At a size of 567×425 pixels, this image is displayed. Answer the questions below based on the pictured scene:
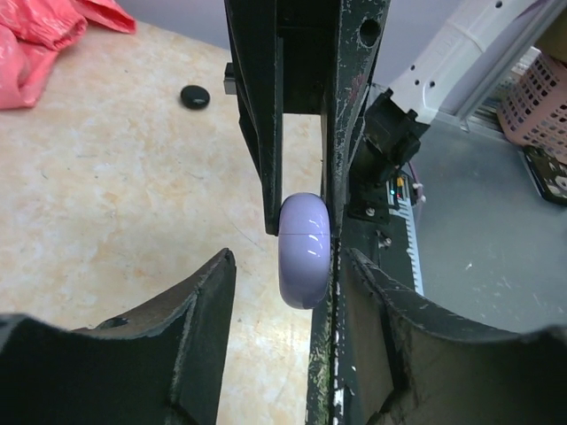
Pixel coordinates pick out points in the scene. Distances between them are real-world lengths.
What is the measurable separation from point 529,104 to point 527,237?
33.9 cm

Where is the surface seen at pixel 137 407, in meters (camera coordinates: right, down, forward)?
(-0.027, 0.035, 0.061)

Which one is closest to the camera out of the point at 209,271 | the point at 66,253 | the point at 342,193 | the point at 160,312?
the point at 160,312

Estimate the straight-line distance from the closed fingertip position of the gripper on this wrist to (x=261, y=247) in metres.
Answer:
0.31

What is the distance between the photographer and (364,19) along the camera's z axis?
0.13m

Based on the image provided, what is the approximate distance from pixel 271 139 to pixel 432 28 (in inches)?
27.41

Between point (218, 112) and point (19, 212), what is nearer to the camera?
point (19, 212)

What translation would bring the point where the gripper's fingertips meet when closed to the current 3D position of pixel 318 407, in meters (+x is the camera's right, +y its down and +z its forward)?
(0.031, 0.186, 0.213)

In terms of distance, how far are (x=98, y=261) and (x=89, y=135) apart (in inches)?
7.95

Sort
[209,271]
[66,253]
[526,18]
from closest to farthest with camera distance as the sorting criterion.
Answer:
[209,271]
[66,253]
[526,18]

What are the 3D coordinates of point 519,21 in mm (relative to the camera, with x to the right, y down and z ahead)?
(443, -366, 655)

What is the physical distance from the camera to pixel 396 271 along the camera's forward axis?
48.9cm

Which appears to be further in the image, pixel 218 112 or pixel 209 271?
pixel 218 112

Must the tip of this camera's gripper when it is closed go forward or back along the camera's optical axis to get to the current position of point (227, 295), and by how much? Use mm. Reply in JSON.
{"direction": "back", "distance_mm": 22}

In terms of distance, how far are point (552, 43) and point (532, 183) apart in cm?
28.0

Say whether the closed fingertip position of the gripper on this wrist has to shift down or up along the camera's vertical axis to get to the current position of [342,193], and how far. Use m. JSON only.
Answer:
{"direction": "up", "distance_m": 0.027}

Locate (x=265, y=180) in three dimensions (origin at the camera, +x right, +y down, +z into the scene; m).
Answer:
(-0.009, -0.013, 0.141)

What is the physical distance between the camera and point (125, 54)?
606mm

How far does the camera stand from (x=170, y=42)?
2.185ft

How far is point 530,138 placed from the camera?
78.1 cm

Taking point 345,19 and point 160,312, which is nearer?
point 160,312

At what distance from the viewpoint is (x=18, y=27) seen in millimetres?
515

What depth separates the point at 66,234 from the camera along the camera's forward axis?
390mm

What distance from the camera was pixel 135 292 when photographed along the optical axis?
1.231 ft

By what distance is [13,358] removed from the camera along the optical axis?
35 mm

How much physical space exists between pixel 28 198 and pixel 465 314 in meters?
0.58
